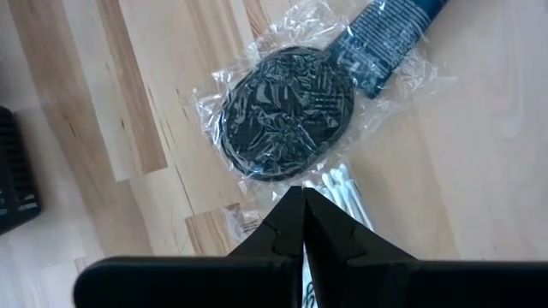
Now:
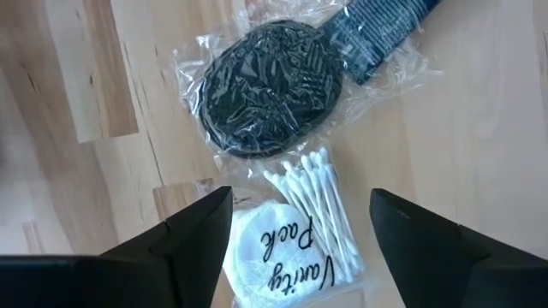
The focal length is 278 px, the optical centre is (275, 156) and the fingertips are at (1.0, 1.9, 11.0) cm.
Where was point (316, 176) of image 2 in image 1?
[338, 193]
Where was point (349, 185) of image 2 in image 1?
[373, 199]
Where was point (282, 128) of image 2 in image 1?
[300, 149]
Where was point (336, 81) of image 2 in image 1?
[347, 99]
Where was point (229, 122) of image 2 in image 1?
[249, 149]
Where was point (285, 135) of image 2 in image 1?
[304, 155]
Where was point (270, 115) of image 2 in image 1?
[287, 138]
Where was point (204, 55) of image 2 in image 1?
[220, 88]
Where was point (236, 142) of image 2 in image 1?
[258, 167]
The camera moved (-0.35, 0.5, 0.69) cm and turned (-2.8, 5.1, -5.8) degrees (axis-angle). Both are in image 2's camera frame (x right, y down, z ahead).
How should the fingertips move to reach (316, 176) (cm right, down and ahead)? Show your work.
Match in image 1: (338, 193)
Lens distortion: small
With the camera's turn undone = (338, 193) rotated by (2.8, -5.1, 5.8) degrees = (309, 184)
Shift in y = 184 - 176 = 8 px, too small to triangulate
Depth by eye ≈ 17.5 cm
Right of the camera = (x - centre x) * depth / focal length = (316 - 275) * 17.5 / 278 = 2.6 cm
Down from the camera = (y - centre y) * depth / focal length = (176 - 156) * 17.5 / 278 = 1.3 cm
Offset = (right, down, depth) - fingertips = (2.6, 1.3, 17.5) - (1.0, 1.9, 11.0) = (1.6, -0.6, 6.5) cm
If I closed now, would that point be between the fingertips? no
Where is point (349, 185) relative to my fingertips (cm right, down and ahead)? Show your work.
Match in image 1: (373, 199)
Lens distortion: small
With the camera's turn undone = (373, 199) rotated by (2.8, -5.1, 5.8) degrees = (341, 192)
Shift in x = 341 - 349 = -8 px, too small to triangulate
Depth by eye ≈ 18.6 cm
Right of the camera = (x - centre x) * depth / focal length = (349 - 275) * 18.6 / 278 = 5.0 cm
Down from the camera = (y - centre y) * depth / focal length = (185 - 156) * 18.6 / 278 = 1.9 cm
Offset = (right, down, depth) - fingertips = (5.0, 1.9, 18.6) - (1.0, 1.9, 11.0) = (4.0, 0.0, 7.6) cm
If I closed now, would that point be between the fingertips? no
